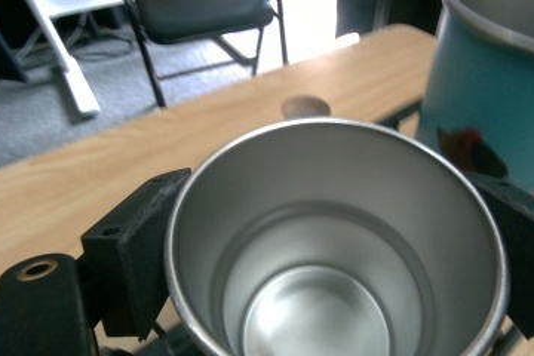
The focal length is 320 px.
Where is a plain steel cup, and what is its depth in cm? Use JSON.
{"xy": [335, 258], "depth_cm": 11.4}
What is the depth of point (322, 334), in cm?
10.2
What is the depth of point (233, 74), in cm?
149.4
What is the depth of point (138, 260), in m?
0.069
